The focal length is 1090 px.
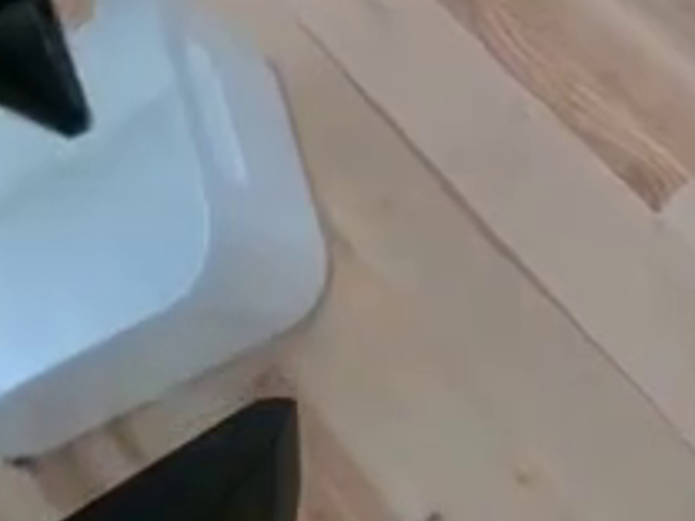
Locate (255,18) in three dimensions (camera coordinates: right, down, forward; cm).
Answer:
(-3.8, -10.2, 46.0)

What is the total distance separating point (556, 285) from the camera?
0.364 metres

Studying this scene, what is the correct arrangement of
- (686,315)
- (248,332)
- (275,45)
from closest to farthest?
(686,315) → (248,332) → (275,45)

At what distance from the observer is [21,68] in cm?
35.0

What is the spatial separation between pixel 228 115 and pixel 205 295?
7.2cm

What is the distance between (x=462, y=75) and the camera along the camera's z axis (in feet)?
1.313

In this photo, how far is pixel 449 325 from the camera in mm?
384

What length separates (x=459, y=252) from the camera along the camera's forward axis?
1.268 feet

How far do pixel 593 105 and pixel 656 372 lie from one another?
0.095m

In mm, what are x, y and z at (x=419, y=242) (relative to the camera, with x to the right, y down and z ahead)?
(27, -7, 397)

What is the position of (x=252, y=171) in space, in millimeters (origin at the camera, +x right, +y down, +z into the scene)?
(-33, -32, 393)

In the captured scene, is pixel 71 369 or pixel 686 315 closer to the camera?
pixel 686 315

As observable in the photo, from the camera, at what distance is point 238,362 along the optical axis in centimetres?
43.0

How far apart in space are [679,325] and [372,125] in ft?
0.471

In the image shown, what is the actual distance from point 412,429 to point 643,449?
84 mm

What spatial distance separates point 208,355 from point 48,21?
139mm

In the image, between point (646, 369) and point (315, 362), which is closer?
point (646, 369)

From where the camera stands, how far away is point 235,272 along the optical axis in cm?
37.1

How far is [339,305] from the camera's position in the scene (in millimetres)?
410

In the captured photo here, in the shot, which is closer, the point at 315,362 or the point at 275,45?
the point at 315,362

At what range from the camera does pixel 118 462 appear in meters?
0.455

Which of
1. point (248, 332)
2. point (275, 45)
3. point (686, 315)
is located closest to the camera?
point (686, 315)

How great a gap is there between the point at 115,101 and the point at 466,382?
8.11 inches
